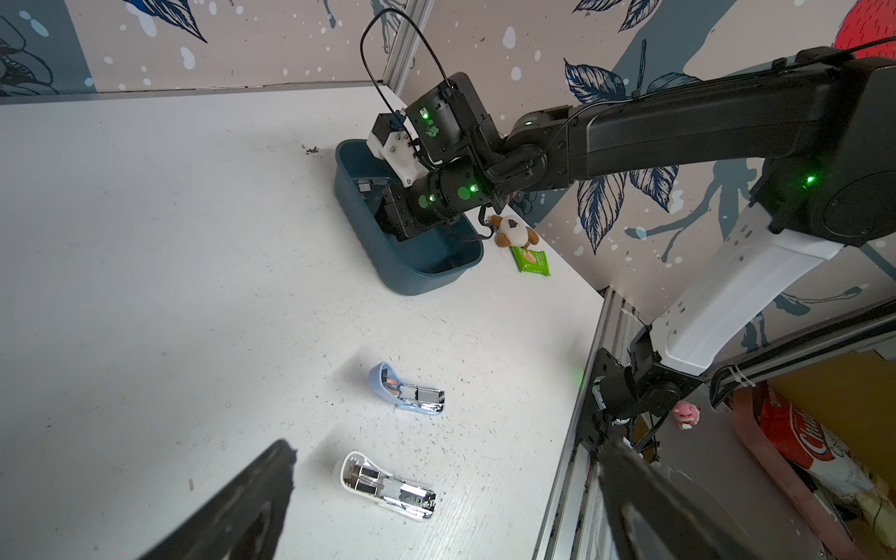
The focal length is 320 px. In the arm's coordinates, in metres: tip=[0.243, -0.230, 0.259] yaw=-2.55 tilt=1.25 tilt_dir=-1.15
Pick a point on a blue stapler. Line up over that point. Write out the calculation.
Blue stapler: at (407, 395)
Spot straight below the gripper: (306, 538)
Offset right in the image ≈ 0.070 m
Offset up in the image ≈ 0.117 m
Image right, in the arm's axes = (cos(yaw), sin(yaw)) = (cos(-2.55), sin(-2.55)) = (-0.830, -0.558)
Image up, in the arm's axes = (-sin(yaw), cos(yaw)) = (0.558, -0.830)
Move = offset right · image right + offset up · image up = 0.070 · (-0.830, -0.558) + 0.117 · (0.558, -0.830) = (0.007, -0.136) m
New position = tip + move = (0.243, -0.230) + (0.007, -0.136) = (0.250, -0.366) m
Length of the move = √(0.007² + (-0.136)²) = 0.136 m
Lined up already (within 0.02 m)? 0.136 ≥ 0.02, so no
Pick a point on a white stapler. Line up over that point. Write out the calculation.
White stapler: at (387, 489)
Spot straight below the gripper: (306, 538)
Offset right in the image ≈ 0.059 m
Offset up in the image ≈ 0.034 m
Image right, in the arm's axes = (cos(yaw), sin(yaw)) = (cos(-2.55), sin(-2.55)) = (-0.830, -0.558)
Image up, in the arm's axes = (-sin(yaw), cos(yaw)) = (0.558, -0.830)
Move = offset right · image right + offset up · image up = 0.059 · (-0.830, -0.558) + 0.034 · (0.558, -0.830) = (-0.030, -0.061) m
New position = tip + move = (0.243, -0.230) + (-0.030, -0.061) = (0.213, -0.291) m
Length of the move = √((-0.030)² + (-0.061)²) = 0.068 m
Lined up already (within 0.02 m)? 0.068 ≥ 0.02, so no
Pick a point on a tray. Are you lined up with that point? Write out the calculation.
Tray: at (416, 282)
Spot straight below the gripper: (306, 538)
Offset right in the image ≈ 0.060 m
Offset up in the image ≈ 0.239 m
Image right, in the arm's axes = (cos(yaw), sin(yaw)) = (cos(-2.55), sin(-2.55)) = (-0.830, -0.558)
Image up, in the arm's axes = (-sin(yaw), cos(yaw)) = (0.558, -0.830)
Move = offset right · image right + offset up · image up = 0.060 · (-0.830, -0.558) + 0.239 · (0.558, -0.830) = (0.084, -0.232) m
New position = tip + move = (0.243, -0.230) + (0.084, -0.232) = (0.327, -0.462) m
Length of the move = √(0.084² + (-0.232)²) = 0.247 m
Lined up (within 0.02 m)? 0.247 ≥ 0.02, so no
